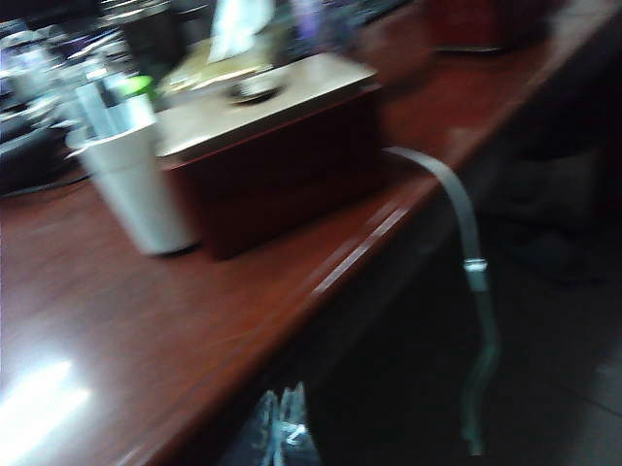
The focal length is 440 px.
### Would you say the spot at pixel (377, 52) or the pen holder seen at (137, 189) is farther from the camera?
The spot at pixel (377, 52).

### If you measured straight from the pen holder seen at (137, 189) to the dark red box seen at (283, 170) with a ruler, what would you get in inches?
Roughly 4.0 inches.

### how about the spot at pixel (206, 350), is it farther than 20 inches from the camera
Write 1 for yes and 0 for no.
0

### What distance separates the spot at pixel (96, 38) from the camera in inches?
Roughly 42.8 inches.

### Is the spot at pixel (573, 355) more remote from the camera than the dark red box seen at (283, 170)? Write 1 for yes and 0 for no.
1

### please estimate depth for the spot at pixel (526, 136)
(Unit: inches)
Roughly 17.3 inches.

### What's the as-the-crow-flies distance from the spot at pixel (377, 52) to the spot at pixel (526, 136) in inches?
Roughly 11.1 inches.

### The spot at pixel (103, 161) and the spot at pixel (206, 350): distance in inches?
Roughly 5.6 inches.

